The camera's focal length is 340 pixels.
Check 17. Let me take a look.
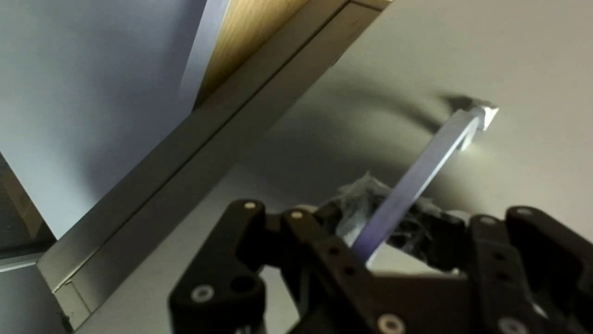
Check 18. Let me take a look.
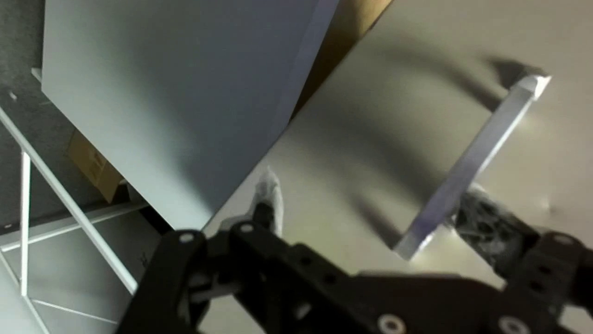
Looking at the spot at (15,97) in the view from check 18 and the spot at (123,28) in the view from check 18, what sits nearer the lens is the spot at (123,28) in the view from check 18.
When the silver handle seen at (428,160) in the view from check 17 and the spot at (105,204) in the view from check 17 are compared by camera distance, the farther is the spot at (105,204) in the view from check 17.
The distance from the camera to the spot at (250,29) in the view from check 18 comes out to 441 millimeters.
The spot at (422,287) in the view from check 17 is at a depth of 91 millimeters.
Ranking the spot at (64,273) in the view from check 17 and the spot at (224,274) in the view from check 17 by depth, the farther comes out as the spot at (64,273) in the view from check 17.
